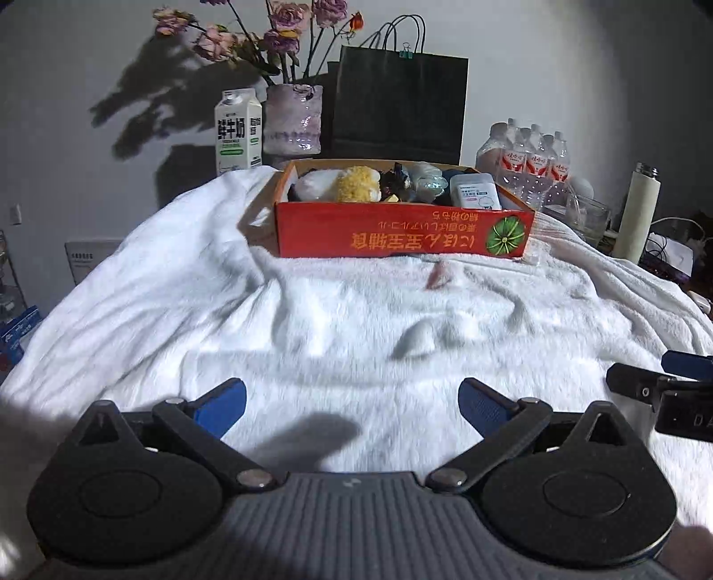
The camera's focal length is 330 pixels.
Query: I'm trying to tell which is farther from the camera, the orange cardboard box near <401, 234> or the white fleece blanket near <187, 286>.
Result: the orange cardboard box
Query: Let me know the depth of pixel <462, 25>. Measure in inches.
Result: approximately 19.8 in
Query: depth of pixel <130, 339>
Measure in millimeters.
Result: approximately 223 mm
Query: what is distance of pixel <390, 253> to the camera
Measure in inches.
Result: approximately 15.0 in
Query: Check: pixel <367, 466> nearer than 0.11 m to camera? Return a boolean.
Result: false
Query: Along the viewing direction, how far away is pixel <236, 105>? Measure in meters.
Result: approximately 0.493 m
